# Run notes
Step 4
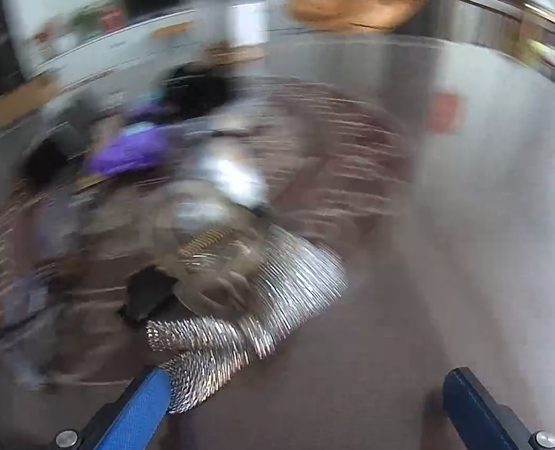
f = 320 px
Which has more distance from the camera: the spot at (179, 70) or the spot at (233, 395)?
the spot at (179, 70)
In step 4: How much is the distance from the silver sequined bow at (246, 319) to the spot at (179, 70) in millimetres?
about 253 mm
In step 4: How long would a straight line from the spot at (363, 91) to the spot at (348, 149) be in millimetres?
about 120 mm
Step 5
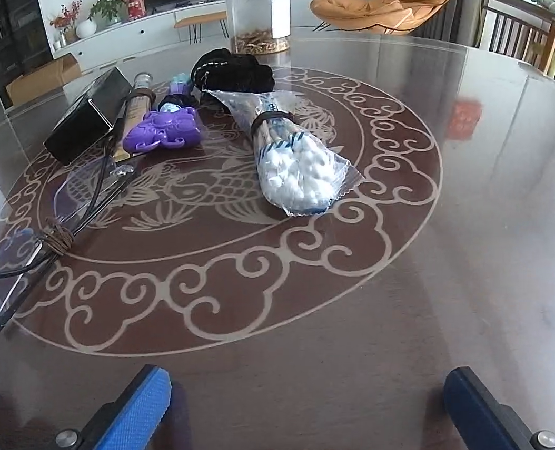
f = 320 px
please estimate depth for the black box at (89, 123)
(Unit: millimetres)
about 220 mm
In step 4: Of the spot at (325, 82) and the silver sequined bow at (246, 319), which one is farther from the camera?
the spot at (325, 82)
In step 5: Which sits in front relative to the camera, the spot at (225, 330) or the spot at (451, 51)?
the spot at (225, 330)
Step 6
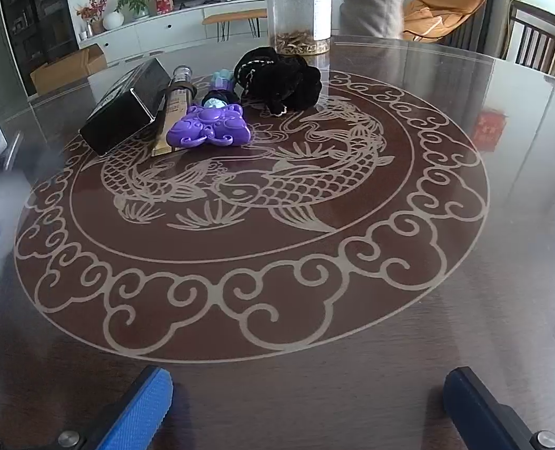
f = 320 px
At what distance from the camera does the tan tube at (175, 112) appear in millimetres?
about 253 mm
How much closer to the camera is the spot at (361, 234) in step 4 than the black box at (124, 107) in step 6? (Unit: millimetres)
49 mm
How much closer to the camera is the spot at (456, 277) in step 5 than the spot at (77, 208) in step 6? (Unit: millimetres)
61 mm
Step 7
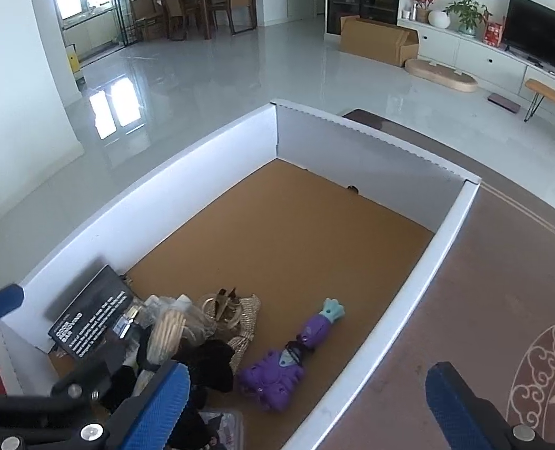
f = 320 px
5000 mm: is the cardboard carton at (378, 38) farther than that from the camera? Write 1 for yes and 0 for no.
0
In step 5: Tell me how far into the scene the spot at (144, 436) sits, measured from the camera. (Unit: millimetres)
about 81 mm
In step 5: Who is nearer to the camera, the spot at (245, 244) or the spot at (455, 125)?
the spot at (245, 244)
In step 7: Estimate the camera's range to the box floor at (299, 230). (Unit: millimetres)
about 419 mm
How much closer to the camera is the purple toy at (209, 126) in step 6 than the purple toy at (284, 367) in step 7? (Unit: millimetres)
65 mm
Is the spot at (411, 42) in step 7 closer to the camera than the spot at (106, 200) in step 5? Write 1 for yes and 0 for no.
0
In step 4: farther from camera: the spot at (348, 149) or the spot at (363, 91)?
the spot at (363, 91)
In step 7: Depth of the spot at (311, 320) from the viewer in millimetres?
about 316 mm
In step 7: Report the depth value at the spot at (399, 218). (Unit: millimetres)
about 421 mm
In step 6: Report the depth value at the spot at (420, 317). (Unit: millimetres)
about 124 mm
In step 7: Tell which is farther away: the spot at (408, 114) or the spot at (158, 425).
the spot at (408, 114)
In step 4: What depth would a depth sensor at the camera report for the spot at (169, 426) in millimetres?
about 106 mm
